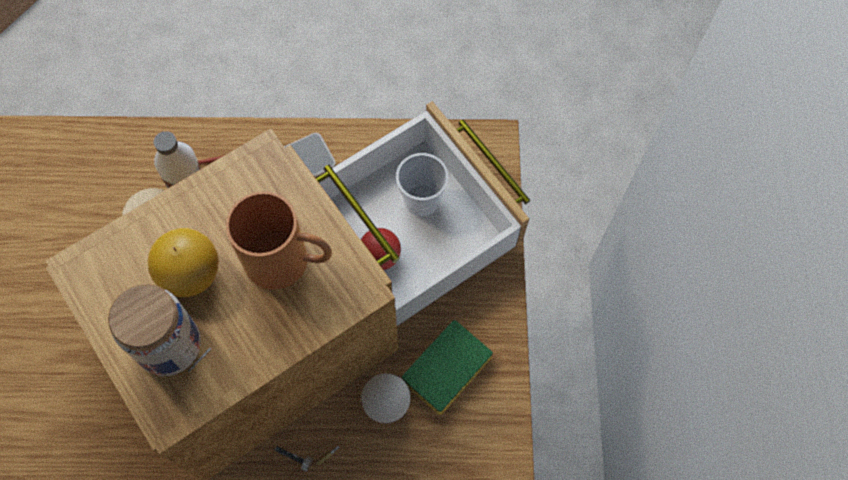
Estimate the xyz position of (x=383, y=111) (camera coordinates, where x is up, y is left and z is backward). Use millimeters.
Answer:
(319, 101, -2216)

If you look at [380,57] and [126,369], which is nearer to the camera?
[126,369]

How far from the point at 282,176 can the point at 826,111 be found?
2.070 feet

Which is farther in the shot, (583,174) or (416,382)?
(583,174)

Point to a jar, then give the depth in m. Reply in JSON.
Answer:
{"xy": [154, 329], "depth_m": 0.936}

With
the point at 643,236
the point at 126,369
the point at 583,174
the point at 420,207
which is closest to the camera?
the point at 126,369

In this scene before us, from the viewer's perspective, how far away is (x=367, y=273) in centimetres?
108.4

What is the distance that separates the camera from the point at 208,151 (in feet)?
4.615

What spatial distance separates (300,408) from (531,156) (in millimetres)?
1135

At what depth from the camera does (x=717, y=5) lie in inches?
92.57

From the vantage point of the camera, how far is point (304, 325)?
105.8cm

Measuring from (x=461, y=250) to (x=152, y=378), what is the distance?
0.494 m

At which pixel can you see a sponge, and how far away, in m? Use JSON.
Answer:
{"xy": [447, 367], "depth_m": 1.252}

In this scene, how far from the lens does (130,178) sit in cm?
138.7

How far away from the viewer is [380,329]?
114.4cm

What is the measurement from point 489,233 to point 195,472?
534mm

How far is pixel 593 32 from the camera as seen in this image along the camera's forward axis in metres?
2.314

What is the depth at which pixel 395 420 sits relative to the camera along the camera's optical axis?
1216 millimetres

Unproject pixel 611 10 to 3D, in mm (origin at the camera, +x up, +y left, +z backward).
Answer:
(602, -492, -2341)
